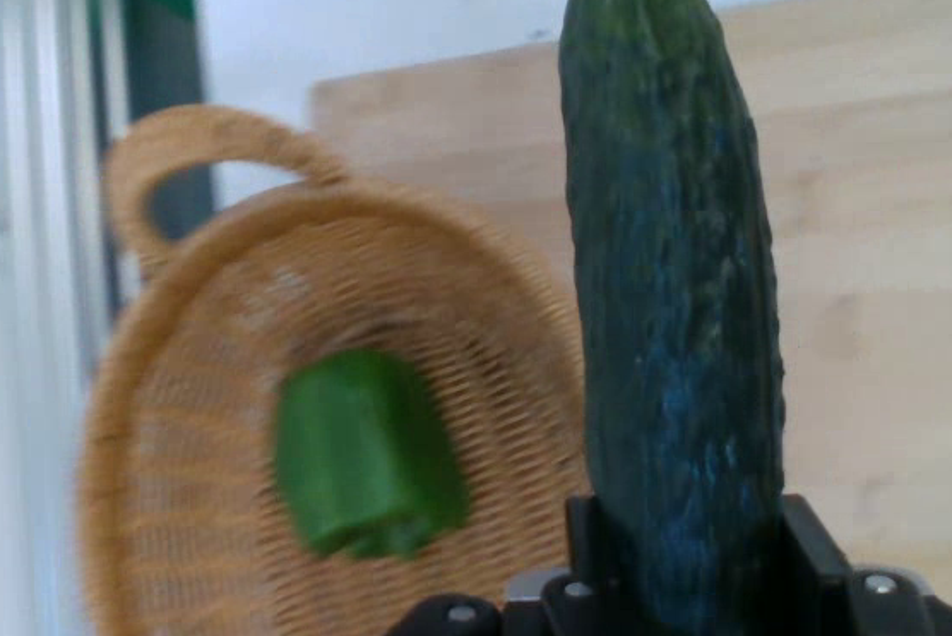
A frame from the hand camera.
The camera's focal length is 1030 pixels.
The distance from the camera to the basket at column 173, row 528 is 19.2 in.
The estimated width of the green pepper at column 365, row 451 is 2.9 in.
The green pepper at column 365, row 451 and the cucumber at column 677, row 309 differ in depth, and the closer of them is the cucumber.
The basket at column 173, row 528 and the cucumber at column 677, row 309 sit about 15.3 in from each other.
